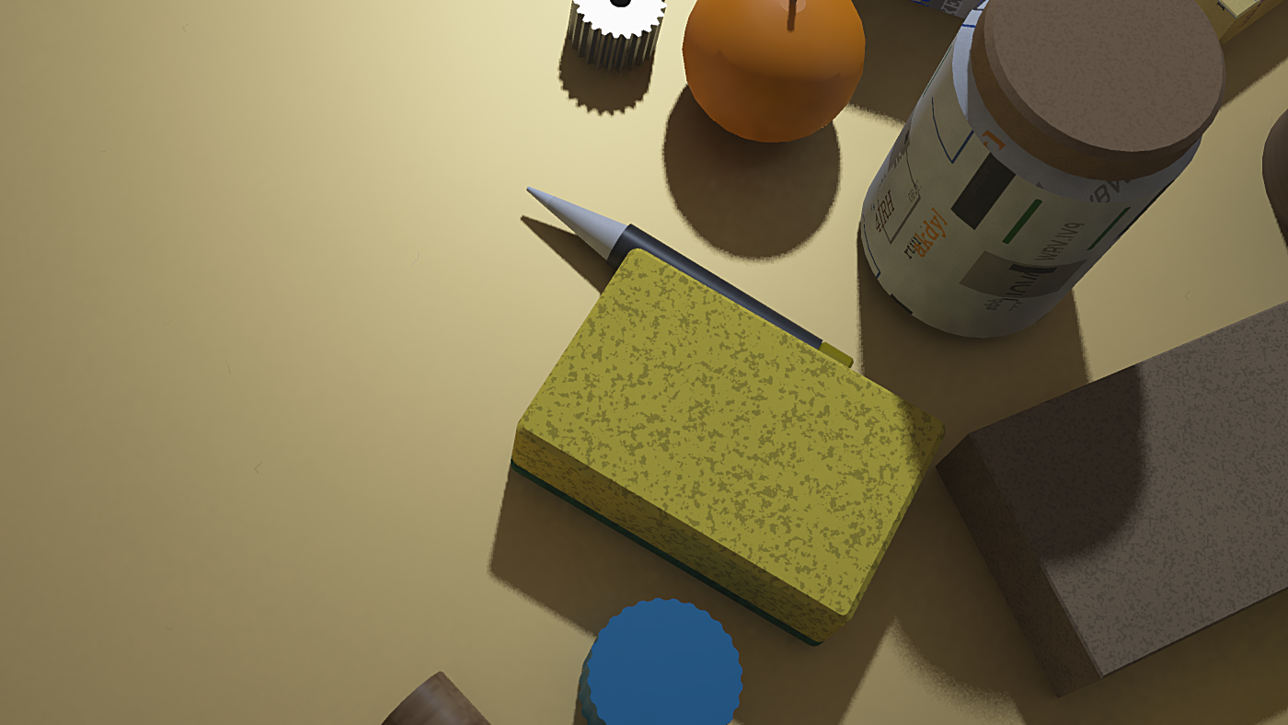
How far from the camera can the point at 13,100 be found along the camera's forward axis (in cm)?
50.8

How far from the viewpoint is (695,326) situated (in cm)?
47.1

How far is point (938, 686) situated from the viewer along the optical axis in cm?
47.6

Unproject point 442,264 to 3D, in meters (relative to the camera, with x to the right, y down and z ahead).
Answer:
(-0.068, -0.033, 0.507)

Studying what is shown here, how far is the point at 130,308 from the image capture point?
486 mm

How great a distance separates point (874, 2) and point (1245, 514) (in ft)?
0.764

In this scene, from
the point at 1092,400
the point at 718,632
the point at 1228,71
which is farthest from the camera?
the point at 1228,71

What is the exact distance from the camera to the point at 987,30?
0.422 metres

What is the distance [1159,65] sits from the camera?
42.4 cm

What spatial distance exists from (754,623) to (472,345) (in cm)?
12.9

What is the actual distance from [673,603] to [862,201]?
17.3 cm

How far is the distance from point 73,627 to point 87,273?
0.116 meters

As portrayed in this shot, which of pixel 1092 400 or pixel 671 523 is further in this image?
pixel 1092 400

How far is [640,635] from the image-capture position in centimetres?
44.3

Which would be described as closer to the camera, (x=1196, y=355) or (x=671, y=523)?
(x=671, y=523)

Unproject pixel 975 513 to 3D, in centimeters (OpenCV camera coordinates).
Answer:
(10.7, 4.9, 48.8)

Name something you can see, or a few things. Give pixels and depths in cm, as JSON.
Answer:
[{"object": "jar", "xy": [1037, 154], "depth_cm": 42.1}]

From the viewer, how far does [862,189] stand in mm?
542
